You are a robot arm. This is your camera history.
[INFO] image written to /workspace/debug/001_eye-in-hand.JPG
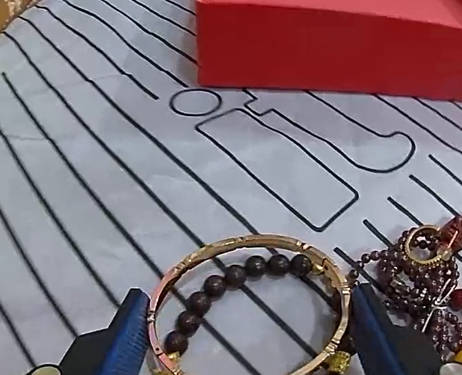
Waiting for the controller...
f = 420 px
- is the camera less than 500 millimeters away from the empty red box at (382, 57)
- yes
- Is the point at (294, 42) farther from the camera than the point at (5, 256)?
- yes
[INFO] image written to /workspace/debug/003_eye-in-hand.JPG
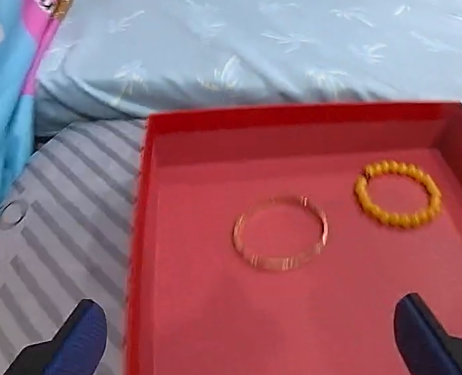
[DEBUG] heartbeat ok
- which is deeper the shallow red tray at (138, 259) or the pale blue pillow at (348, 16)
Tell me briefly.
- I think the pale blue pillow.
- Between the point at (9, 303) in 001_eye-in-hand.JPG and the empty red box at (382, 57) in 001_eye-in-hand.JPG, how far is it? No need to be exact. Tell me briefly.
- That's roughly 200 millimeters.
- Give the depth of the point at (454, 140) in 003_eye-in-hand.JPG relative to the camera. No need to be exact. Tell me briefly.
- Close to 295 millimeters.
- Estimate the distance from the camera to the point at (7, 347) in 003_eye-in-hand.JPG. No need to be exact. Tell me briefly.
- Roughly 204 millimeters from the viewpoint.
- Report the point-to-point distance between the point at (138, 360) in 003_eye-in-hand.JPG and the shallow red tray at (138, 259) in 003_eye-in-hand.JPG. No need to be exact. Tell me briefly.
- Just about 53 millimeters.
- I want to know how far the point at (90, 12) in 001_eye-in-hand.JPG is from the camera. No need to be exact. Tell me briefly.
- The depth is 262 millimeters.
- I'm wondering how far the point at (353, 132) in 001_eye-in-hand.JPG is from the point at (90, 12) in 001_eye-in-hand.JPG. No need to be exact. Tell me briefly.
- Close to 198 millimeters.
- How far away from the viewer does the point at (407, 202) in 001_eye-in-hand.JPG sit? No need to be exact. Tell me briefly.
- That's 168 millimeters.
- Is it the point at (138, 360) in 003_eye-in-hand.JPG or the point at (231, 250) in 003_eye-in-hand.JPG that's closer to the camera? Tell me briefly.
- The point at (138, 360) in 003_eye-in-hand.JPG.
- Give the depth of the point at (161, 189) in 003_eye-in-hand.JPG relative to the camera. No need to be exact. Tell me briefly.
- It's about 291 millimeters away.
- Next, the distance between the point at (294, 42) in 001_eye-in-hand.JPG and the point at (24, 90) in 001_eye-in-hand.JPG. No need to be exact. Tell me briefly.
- Around 148 millimeters.
